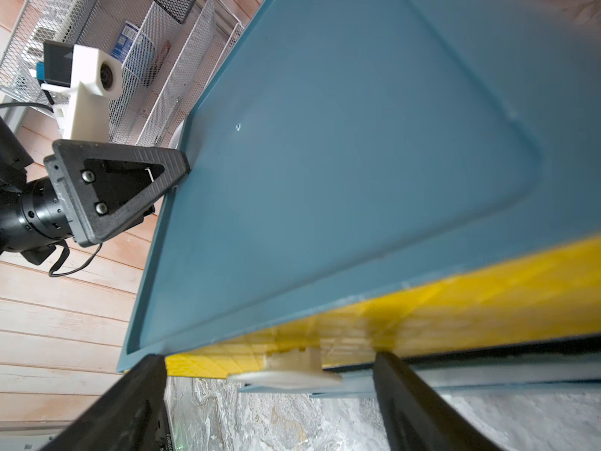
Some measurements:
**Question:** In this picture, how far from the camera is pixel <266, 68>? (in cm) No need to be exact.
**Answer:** 14 cm.

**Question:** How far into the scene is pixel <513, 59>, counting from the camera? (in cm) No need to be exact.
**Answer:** 6 cm.

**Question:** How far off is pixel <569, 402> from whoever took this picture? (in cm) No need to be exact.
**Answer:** 18 cm.

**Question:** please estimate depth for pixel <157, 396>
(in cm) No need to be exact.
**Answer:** 9 cm.

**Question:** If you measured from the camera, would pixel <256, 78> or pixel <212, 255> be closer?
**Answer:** Pixel <212, 255>.

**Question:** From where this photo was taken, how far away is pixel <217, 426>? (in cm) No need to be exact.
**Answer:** 38 cm.

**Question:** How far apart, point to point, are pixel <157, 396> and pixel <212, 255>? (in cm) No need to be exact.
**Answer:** 5 cm.

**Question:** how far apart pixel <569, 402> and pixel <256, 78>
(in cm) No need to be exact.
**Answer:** 27 cm.

